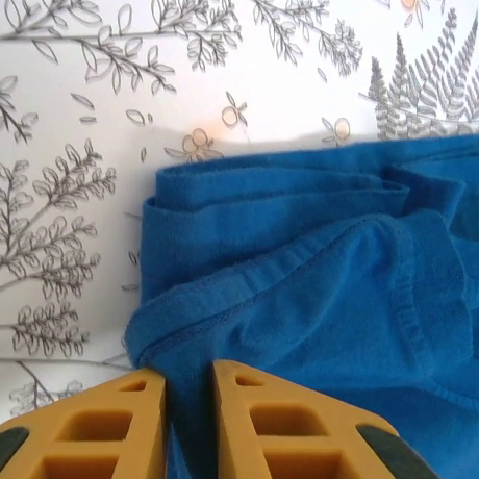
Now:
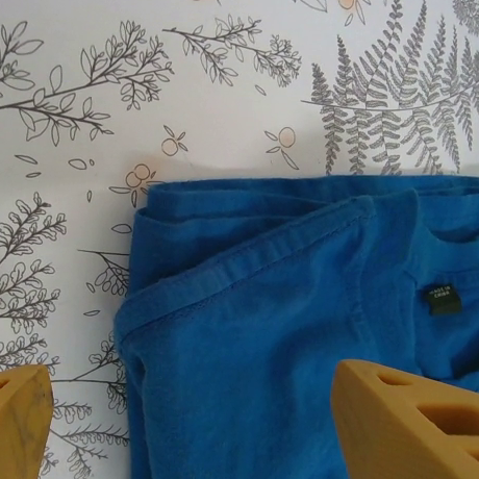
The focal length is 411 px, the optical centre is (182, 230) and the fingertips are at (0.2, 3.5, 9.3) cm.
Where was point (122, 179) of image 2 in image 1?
[178, 142]
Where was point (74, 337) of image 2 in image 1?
[108, 314]
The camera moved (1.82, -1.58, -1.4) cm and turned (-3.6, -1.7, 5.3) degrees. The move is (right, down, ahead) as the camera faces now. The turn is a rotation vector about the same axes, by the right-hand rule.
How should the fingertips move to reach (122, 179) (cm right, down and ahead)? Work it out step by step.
Same point in image 1: (178, 142)
Lens distortion: small
With the camera's turn undone = (178, 142) rotated by (3.6, 1.7, -5.3) degrees = (181, 115)
Shift in y = 115 − 179 = -64 px
Pixels from centre = 115 − 230 = -115 px
Depth = (focal length × move down − pixels from centre × move ahead) ÷ shift = (411 × (-1.58) − (-115) × (-1.4)) ÷ (-64) = (-649.38 − 161) ÷ (-64) = -810.38 ÷ (-64) = 12.7 cm
Right of the camera = (x − centre x) × depth ÷ focal length = (122 − 182) × 12.7 ÷ 411 = -1.9 cm
Down from the camera = (y − centre y) × depth ÷ focal length = (179 − 230) × 12.7 ÷ 411 = -1.6 cm
Offset = (right, down, depth) − fingertips = (-1.9, -1.6, 12.7) − (0.2, 3.5, 9.3) = (-2.1, -5.1, 3.4) cm
Between the fingers? no
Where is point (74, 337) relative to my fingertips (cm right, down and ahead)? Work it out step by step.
Same point in image 1: (108, 314)
Lens distortion: small
With the camera's turn undone = (108, 314) rotated by (3.6, 1.7, -5.3) degrees = (128, 293)
Shift in x = 128 − 74 = 54 px
Pixels from centre = 128 − 182 = -54 px
Depth = (focal length × move right − pixels from centre × move ahead) ÷ shift = (411 × 1.82 − (-54) × (-1.4)) ÷ 54 = (748.02 − 75.6) ÷ 54 = 672.42 ÷ 54 = 12.5 cm
Right of the camera = (x − centre x) × depth ÷ focal length = (74 − 182) × 12.5 ÷ 411 = -3.3 cm
Down from the camera = (y − centre y) × depth ÷ focal length = (337 − 230) × 12.5 ÷ 411 = 3.3 cm
Offset = (right, down, depth) − fingertips = (-3.3, 3.3, 12.5) − (0.2, 3.5, 9.3) = (-3.5, -0.2, 3.2) cm
Between the fingers? no
